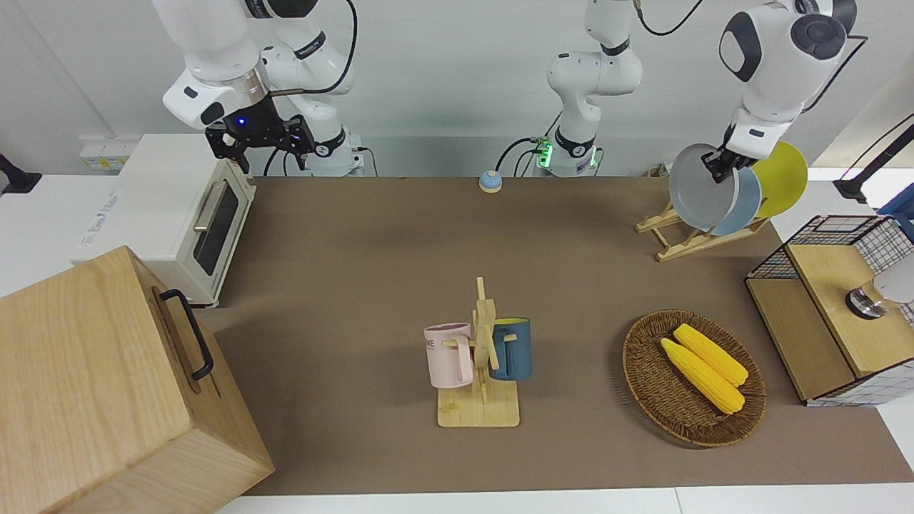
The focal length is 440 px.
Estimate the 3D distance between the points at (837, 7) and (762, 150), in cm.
21.6
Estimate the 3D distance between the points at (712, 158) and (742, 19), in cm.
24.4
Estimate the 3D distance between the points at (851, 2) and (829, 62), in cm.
13.5
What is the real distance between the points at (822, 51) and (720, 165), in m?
0.301
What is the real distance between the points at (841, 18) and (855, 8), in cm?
2.4
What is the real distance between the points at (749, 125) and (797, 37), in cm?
14.6
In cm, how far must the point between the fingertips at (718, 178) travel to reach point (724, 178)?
1.2
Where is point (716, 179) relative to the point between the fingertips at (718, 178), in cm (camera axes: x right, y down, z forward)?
-1.3, 0.5, -1.4
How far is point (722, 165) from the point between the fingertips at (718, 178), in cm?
5.1
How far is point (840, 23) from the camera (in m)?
0.589
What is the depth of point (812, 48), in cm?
58.7
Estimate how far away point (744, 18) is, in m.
0.664
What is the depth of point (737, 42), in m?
0.671
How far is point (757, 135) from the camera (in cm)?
70.5
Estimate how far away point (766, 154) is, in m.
0.701
